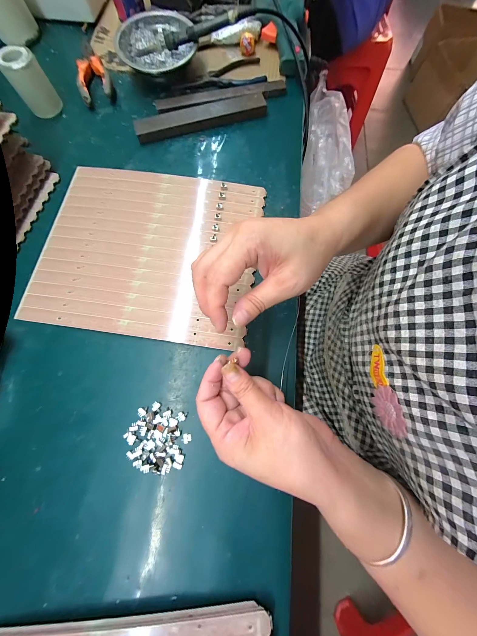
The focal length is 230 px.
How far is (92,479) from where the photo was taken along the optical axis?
236mm

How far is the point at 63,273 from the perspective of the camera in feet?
0.966

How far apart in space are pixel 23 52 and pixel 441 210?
55.1cm

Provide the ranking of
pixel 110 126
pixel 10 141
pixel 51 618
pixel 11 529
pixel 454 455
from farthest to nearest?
pixel 110 126, pixel 10 141, pixel 11 529, pixel 51 618, pixel 454 455

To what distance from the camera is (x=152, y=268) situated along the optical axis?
295 mm

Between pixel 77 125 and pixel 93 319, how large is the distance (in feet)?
1.101

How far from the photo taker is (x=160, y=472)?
0.235 metres

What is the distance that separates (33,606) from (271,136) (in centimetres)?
62.9

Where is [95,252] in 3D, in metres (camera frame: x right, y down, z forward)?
(-0.190, -0.087, 0.302)

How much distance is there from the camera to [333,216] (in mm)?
195

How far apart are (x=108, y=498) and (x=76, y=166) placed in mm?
441

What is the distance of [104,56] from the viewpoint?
395mm

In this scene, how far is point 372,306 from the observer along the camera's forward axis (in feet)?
0.683

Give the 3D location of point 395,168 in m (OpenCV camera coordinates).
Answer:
(0.172, -0.163, 0.249)

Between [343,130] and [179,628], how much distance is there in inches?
34.40

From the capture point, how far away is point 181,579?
0.216 m

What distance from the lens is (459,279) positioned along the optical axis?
0.469 feet

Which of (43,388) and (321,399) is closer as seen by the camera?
(43,388)

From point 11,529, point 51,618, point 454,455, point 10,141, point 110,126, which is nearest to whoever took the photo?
point 454,455

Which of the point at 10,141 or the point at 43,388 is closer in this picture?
the point at 43,388

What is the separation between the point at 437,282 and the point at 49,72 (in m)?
0.651

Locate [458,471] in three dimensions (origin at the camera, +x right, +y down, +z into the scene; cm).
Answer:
(13.5, 9.4, 13.9)

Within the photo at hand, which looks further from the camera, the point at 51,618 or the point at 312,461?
the point at 51,618
